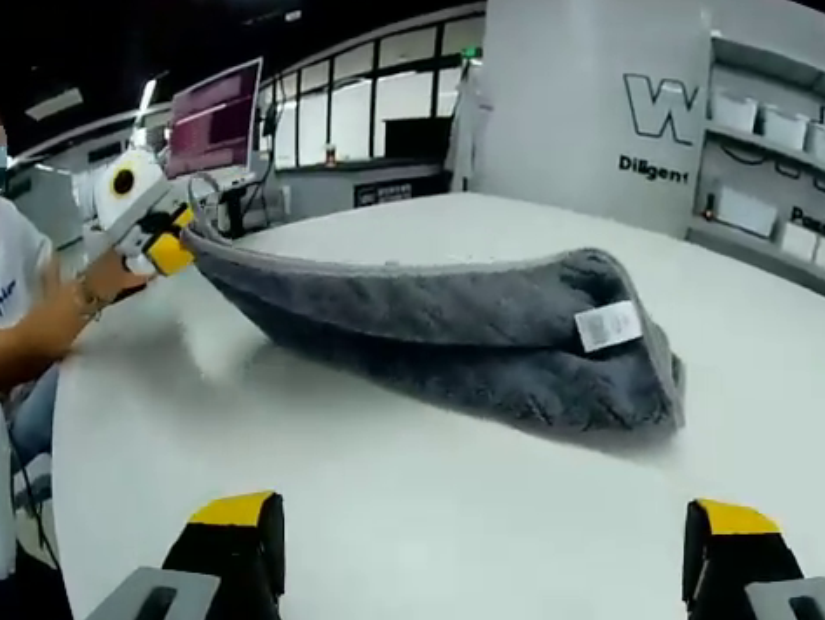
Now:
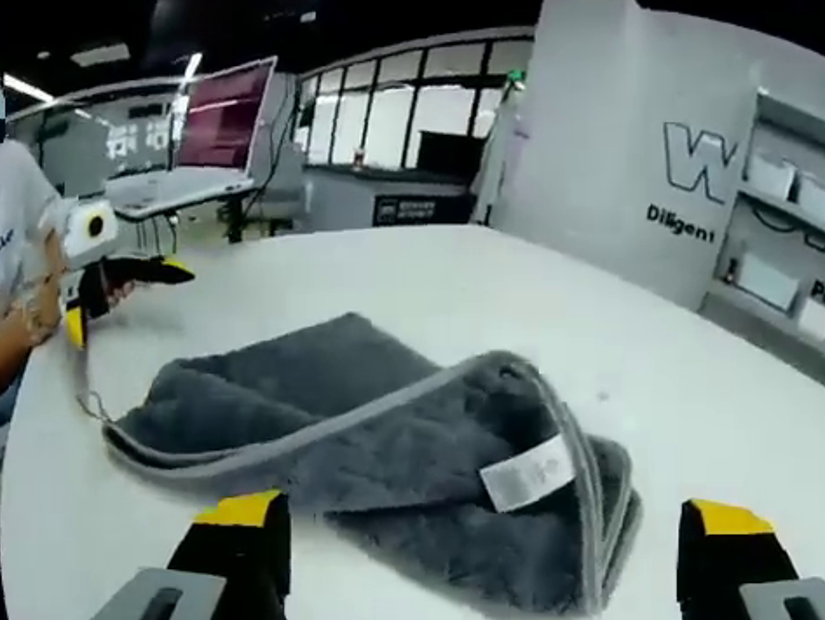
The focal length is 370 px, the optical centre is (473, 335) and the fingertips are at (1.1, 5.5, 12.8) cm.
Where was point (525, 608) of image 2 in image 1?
[626, 421]
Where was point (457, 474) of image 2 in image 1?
[558, 318]
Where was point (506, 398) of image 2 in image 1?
[592, 275]
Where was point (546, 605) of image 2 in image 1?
[644, 416]
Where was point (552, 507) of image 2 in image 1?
[629, 350]
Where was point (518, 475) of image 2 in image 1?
[603, 322]
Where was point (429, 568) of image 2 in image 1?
[531, 410]
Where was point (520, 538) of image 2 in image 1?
[608, 372]
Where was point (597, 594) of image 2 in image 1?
[680, 410]
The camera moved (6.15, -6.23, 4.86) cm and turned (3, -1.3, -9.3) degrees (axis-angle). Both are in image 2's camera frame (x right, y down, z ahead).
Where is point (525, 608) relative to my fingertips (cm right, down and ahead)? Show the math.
Match in image 1: (626, 421)
Lens distortion: too large to triangulate
Depth: about 16.1 cm
Right of the camera: about 2.9 cm
Down from the camera: about 15.0 cm
Offset = (right, down, depth) - fingertips = (2.9, 15.0, 16.1) - (1.1, 5.5, 12.8) = (1.8, 9.5, 3.3) cm
Between the fingers? no
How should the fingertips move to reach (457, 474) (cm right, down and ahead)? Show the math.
Match in image 1: (558, 318)
Lens distortion: small
Corrected for the turn = (558, 318) rotated by (-3, 1.3, 9.3) degrees = (567, 352)
Parallax in y = 352 - 474 = -122 px
Pixels from centre = 352 - 335 = 17 px
Depth = (focal length * move down - pixels from centre * move ahead) / parallax = (370 * (-6.23) - 17 * 4.86) / (-122) = (-2305.1 - 82.62) / (-122) = -2387.72 / (-122) = 19.6 cm
Right of the camera: about -0.9 cm
Down from the camera: about 7.7 cm
Offset = (right, down, depth) - fingertips = (-0.9, 7.7, 19.6) - (1.1, 5.5, 12.8) = (-2.0, 2.2, 6.8) cm
Between the fingers? no
